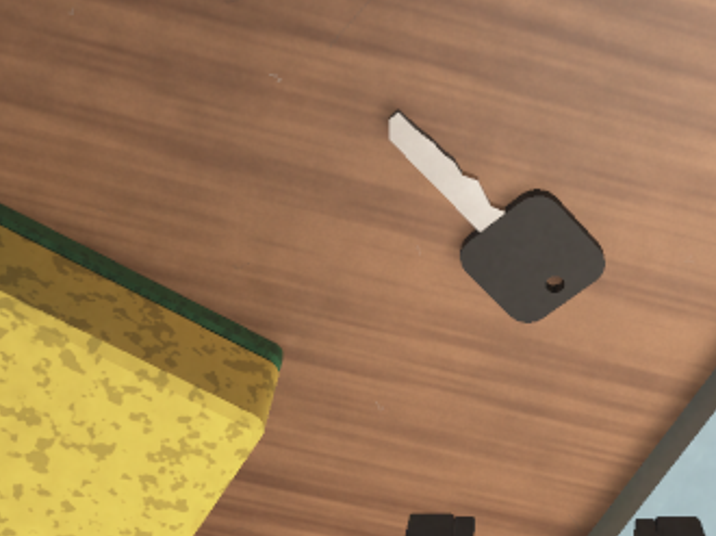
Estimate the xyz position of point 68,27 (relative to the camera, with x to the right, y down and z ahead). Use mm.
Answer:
(-54, -45, 213)

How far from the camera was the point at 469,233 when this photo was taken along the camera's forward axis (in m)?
0.23

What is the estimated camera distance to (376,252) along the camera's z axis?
23.1 cm

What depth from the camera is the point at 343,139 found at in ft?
0.72

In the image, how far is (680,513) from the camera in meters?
0.25

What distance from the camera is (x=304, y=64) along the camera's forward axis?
0.695 ft

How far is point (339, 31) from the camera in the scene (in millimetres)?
208

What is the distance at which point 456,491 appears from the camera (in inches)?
10.25

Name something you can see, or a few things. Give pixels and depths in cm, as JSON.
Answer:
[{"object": "sponge", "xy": [9, 467], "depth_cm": 23.0}, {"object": "key", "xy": [508, 233], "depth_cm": 22.2}]

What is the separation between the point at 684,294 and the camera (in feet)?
0.75
